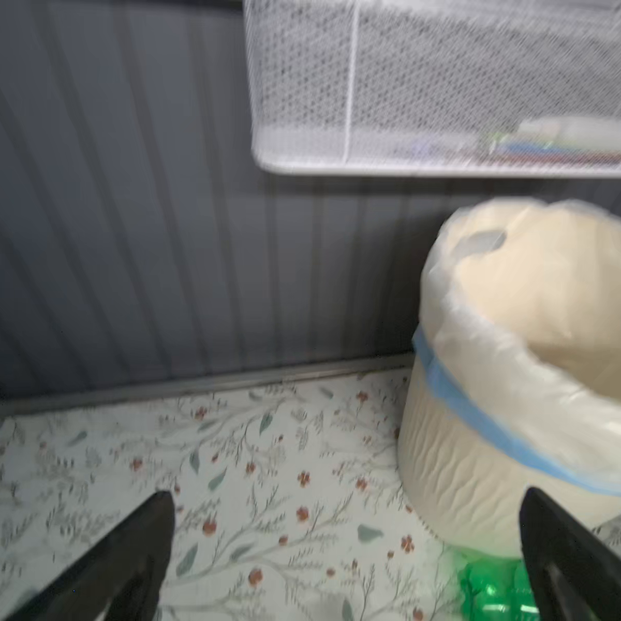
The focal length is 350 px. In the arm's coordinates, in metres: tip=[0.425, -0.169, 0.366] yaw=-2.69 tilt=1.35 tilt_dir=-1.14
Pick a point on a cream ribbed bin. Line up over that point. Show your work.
Cream ribbed bin: pixel (464, 482)
Where the gripper would land: below the image
Gap right in the image ≈ 0.128 m
Gap up in the image ≈ 0.112 m
Image right, in the arm's axes = (cos(yaw), sin(yaw)) = (cos(-2.69), sin(-2.69)) = (-0.900, -0.436)
Image up, in the arm's axes = (-sin(yaw), cos(yaw)) = (0.436, -0.900)
Move = gap right * image right + gap up * image up = 0.128 * (-0.900, -0.436) + 0.112 * (0.436, -0.900) = (-0.066, -0.157) m
Goal = tip + move = (0.425, -0.169) + (-0.066, -0.157) = (0.359, -0.326) m
Length of the move = sqrt((-0.066)^2 + (-0.157)^2) = 0.170 m
Lined up to begin with (within 0.02 m)? 0.170 >= 0.02, so no
